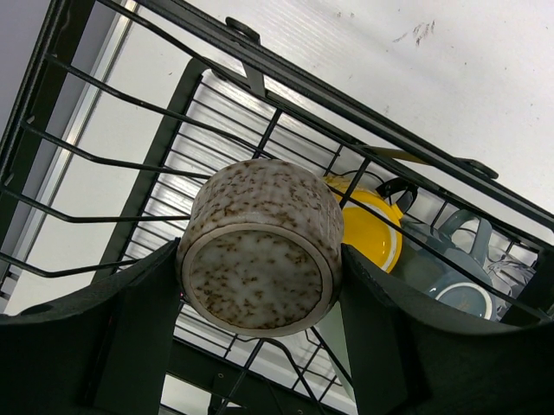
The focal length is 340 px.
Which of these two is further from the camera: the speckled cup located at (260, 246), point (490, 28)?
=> Point (490, 28)
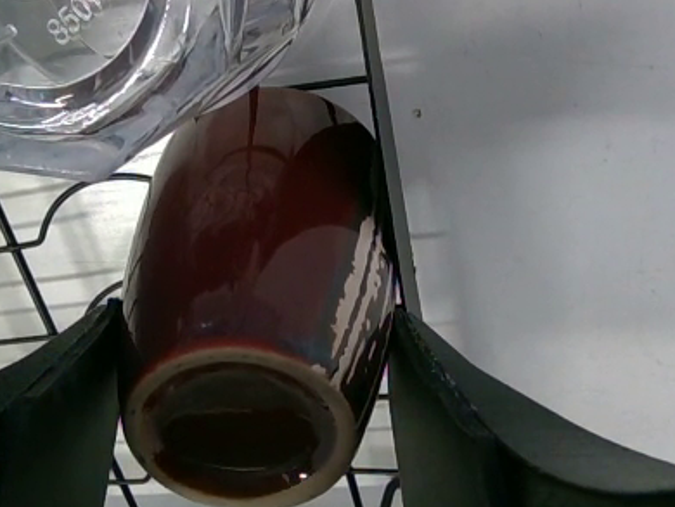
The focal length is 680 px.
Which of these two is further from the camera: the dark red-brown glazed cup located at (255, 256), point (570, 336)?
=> Point (570, 336)
